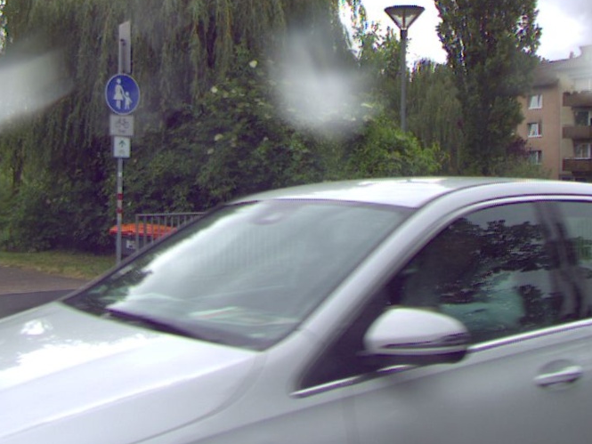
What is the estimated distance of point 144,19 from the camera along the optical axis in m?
16.1

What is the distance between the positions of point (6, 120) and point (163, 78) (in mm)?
4888

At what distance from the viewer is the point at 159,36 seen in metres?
16.6

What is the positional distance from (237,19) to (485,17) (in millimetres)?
58343

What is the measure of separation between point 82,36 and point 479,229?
1498cm

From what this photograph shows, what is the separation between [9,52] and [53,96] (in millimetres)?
1662

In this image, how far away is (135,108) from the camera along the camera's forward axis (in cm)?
1626

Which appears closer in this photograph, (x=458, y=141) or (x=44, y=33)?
(x=44, y=33)

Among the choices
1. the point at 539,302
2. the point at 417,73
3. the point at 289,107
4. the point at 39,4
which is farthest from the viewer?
the point at 417,73

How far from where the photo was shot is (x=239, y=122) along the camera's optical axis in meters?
15.2

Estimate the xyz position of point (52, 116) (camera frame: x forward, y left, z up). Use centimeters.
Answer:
(1777, 511, 213)

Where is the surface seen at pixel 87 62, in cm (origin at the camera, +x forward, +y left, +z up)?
(1763, 432, 316)

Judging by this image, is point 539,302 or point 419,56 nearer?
point 539,302

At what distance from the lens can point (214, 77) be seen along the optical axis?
51.4 feet

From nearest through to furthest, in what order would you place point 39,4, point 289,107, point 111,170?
1. point 289,107
2. point 111,170
3. point 39,4

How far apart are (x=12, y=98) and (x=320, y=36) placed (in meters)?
7.15

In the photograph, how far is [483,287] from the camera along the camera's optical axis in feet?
10.4

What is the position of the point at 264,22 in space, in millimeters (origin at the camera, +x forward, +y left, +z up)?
(15822, 590, 3485)

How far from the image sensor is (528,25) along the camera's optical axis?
71.6 meters

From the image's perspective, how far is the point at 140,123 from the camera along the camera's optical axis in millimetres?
16195

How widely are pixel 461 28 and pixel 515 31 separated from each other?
438 centimetres

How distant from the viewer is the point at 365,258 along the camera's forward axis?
183 inches

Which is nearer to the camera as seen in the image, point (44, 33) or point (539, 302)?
point (539, 302)
